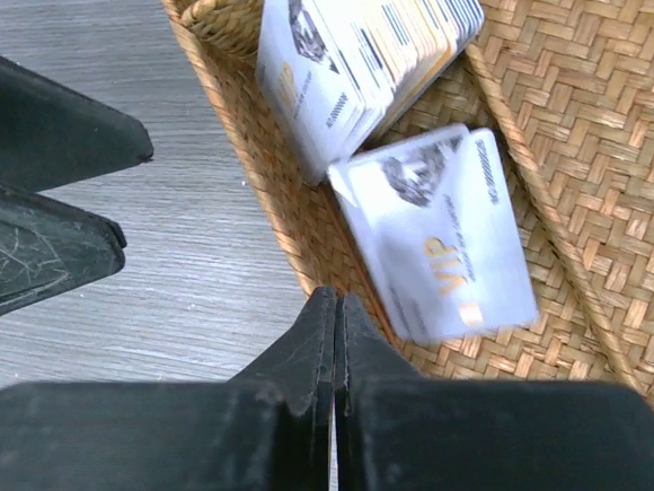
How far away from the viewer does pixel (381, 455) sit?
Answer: It's about 3.2 centimetres away.
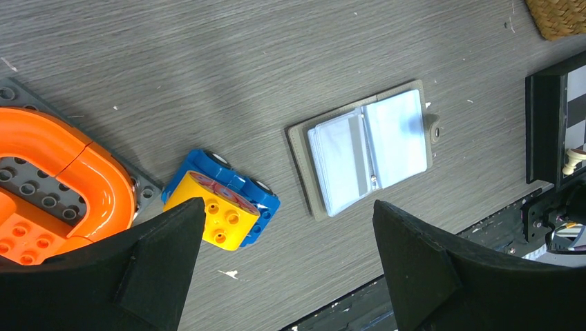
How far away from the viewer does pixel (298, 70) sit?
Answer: It's about 27.5 centimetres away.
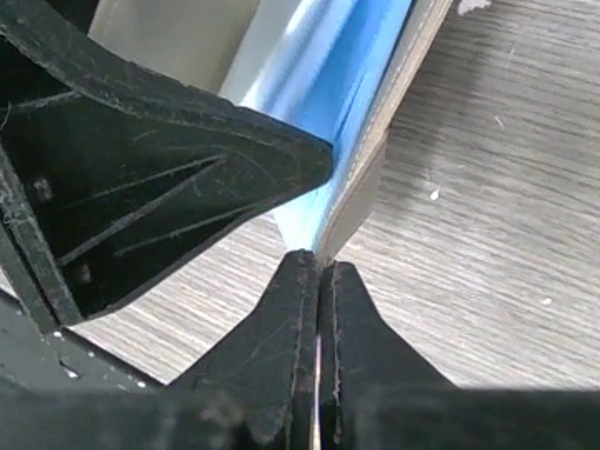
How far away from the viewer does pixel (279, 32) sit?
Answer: It's about 19.3 centimetres away.
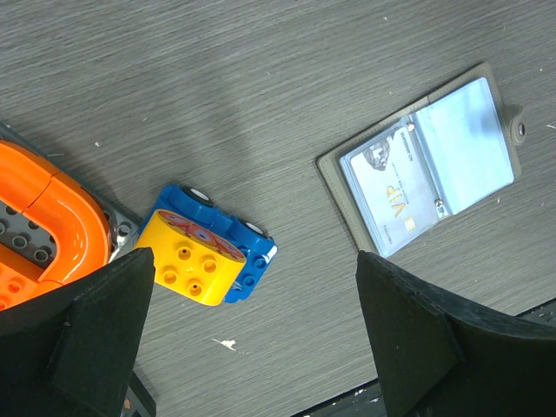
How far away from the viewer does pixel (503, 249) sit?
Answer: It's about 36.0 centimetres away.
